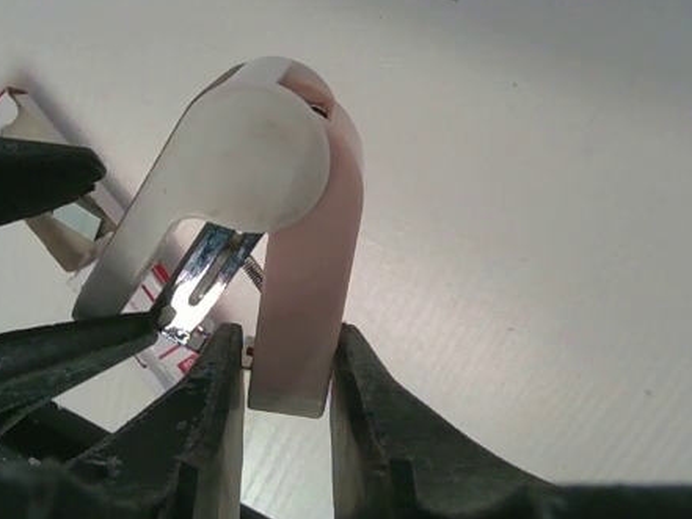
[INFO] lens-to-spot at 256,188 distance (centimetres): 11.2
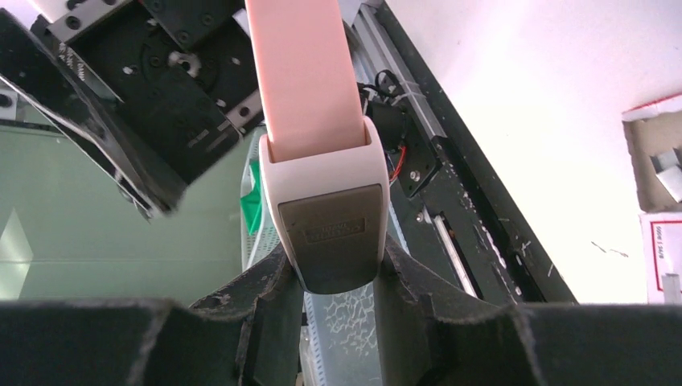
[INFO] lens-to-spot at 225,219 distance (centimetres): 179.5
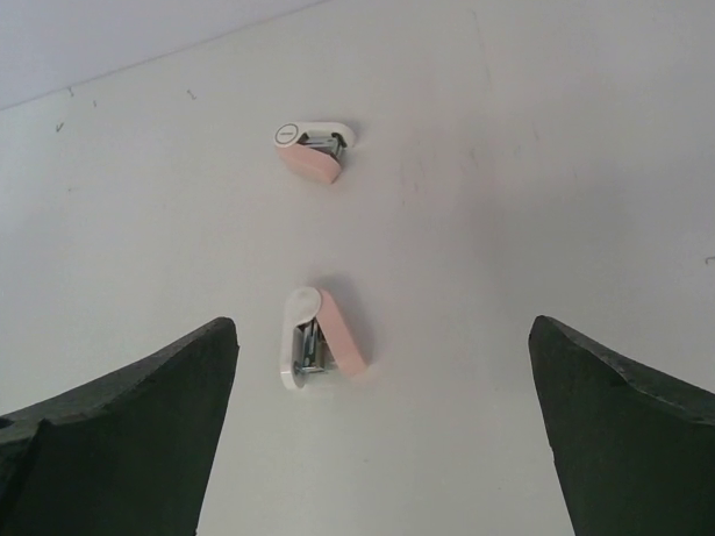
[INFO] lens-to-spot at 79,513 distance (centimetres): 7.4
